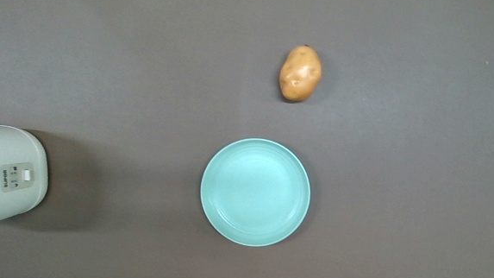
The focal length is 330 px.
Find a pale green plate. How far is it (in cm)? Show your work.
Pixel: (255, 188)
Endpoints: (201, 192), (309, 192)
Size in pixels = 309 - 201 = 108 px
True size: about 19.7 cm
Distance = focal length * true size / size in pixels = 330 * 19.7 / 108 = 60.2 cm
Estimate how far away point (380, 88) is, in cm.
59.7
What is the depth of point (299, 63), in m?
0.542
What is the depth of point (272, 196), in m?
0.618
